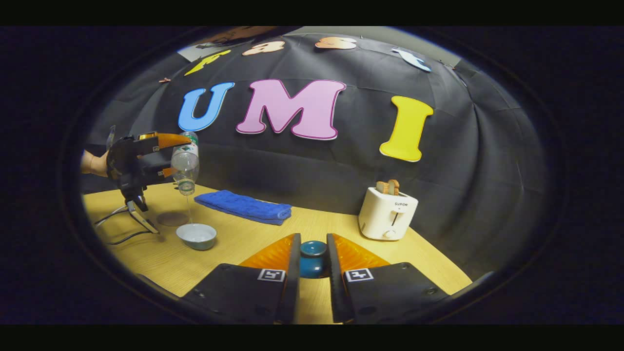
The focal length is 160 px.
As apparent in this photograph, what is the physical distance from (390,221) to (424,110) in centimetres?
54.8

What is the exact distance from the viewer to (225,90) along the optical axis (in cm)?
55.2

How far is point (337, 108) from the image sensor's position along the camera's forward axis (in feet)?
1.768

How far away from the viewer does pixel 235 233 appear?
1.120ft

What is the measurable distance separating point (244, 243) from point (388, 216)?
35.4 cm

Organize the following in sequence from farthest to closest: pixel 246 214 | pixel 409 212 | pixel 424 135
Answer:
pixel 424 135 → pixel 246 214 → pixel 409 212

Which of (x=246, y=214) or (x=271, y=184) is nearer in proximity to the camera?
(x=246, y=214)

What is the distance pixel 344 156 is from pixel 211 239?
1.685ft

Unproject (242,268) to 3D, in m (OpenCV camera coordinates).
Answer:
(-0.041, 0.058, 0.068)

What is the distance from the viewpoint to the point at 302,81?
54.7 cm

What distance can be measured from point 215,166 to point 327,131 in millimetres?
532

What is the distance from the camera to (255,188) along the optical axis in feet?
2.086

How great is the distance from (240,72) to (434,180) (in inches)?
43.60

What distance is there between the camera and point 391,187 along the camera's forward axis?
16.72 inches

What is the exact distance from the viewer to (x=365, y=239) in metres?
0.399

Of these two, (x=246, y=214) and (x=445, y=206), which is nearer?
(x=246, y=214)

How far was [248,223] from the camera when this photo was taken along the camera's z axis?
0.421m

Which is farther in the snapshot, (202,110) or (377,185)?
(202,110)

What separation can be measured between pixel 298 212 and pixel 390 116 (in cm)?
56.4

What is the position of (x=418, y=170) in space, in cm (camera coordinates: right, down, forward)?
(42.9, -4.3, 52.9)

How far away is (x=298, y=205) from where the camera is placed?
0.633 metres

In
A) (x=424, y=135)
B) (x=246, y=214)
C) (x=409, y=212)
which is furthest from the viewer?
(x=424, y=135)

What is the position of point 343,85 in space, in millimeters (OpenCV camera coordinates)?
(126, -446, 530)
